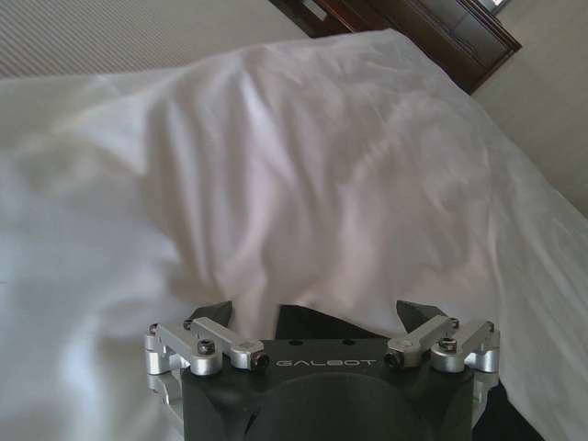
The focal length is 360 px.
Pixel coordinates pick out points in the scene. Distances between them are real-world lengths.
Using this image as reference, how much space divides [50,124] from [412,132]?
51.5 centimetres

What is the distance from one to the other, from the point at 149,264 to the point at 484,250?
40.4 centimetres

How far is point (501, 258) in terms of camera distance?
46.2cm

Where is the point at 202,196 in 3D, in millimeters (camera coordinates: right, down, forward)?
(-61, -19, 238)

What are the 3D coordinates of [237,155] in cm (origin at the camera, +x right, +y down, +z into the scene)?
(-4.5, -5.5, 28.3)

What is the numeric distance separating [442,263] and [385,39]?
818mm

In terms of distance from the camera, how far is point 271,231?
9.96 inches

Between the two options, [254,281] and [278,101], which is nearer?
[254,281]

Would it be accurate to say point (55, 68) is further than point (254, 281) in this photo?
Yes

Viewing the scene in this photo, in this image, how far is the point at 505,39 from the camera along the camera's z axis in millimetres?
2297

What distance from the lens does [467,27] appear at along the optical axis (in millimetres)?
2343

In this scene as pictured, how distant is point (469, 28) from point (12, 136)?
280.1 centimetres

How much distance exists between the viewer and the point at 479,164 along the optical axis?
0.676 m

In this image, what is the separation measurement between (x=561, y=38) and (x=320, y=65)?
2.915 meters

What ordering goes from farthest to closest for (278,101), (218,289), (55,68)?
(55,68), (278,101), (218,289)

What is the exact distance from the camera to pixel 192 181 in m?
0.238

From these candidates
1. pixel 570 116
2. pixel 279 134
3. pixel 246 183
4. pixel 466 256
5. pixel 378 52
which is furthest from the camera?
pixel 570 116

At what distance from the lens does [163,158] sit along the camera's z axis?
0.228m

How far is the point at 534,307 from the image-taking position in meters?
0.439

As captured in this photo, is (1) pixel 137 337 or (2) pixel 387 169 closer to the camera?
(1) pixel 137 337

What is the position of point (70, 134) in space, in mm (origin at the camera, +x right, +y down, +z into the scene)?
(-132, -53, 210)

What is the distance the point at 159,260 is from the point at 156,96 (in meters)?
0.137

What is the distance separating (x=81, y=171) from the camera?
18.4 centimetres
